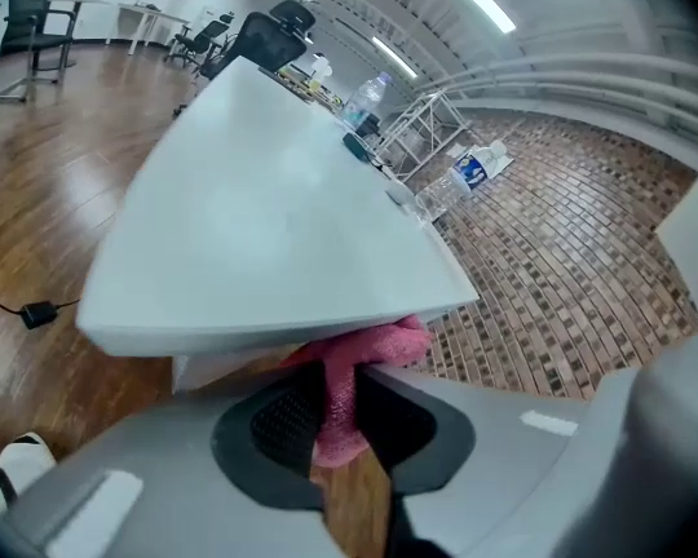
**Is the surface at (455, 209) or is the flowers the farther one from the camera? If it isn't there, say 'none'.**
none

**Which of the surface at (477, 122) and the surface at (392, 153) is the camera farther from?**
The surface at (392, 153)

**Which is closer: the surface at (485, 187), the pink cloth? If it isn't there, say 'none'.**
The pink cloth

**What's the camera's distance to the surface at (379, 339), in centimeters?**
11 cm

